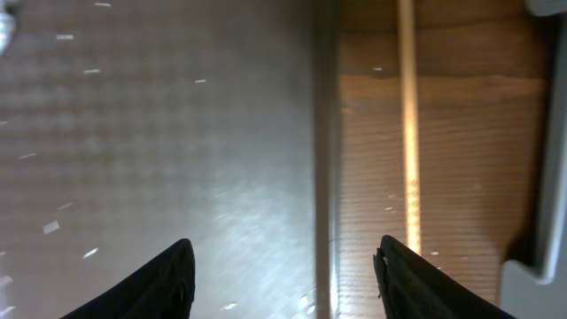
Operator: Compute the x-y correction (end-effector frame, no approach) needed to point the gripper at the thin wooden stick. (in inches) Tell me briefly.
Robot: About 2.9 in to the right and 2.8 in up.
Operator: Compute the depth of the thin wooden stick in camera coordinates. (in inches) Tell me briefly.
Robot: The depth is 6.7 in.
